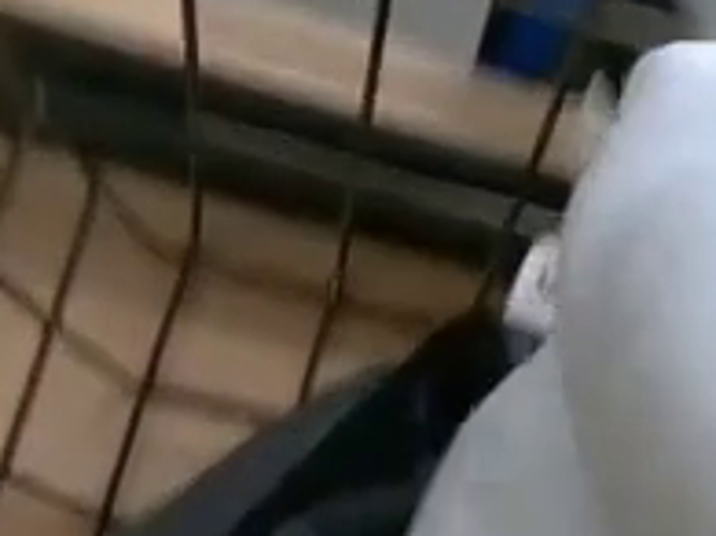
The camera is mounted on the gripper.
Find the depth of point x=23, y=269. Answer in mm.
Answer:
241 mm
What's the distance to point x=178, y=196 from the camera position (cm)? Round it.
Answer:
25 cm
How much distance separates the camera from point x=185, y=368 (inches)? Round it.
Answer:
9 in
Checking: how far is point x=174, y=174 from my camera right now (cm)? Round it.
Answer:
25 cm
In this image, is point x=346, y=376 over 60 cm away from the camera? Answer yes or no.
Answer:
no
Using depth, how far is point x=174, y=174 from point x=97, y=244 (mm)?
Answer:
19 mm
